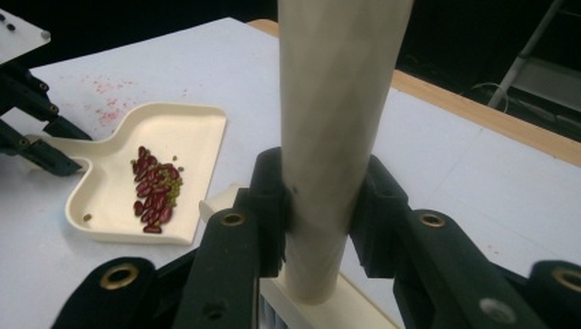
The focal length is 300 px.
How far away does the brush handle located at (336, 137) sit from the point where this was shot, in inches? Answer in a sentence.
I'd say 2.6 inches.

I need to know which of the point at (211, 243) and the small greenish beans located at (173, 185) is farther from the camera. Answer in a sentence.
My answer is the small greenish beans located at (173, 185).

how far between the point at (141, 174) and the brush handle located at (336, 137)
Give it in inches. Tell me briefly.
Somewhere around 10.7 inches.

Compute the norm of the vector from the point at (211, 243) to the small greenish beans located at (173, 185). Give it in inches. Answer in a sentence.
I'd say 9.4 inches.

